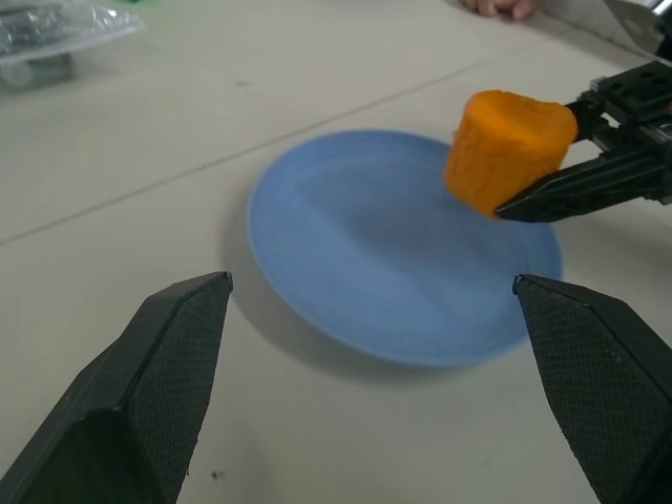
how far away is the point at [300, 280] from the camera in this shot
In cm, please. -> 22.9 cm
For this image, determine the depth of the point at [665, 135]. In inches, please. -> 7.7 in
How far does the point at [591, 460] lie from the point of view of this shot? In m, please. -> 0.072 m
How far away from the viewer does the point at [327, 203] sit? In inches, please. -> 10.9 in
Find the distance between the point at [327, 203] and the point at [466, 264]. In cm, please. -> 9.8 cm
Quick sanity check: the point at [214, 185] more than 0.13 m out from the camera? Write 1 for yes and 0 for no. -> 1
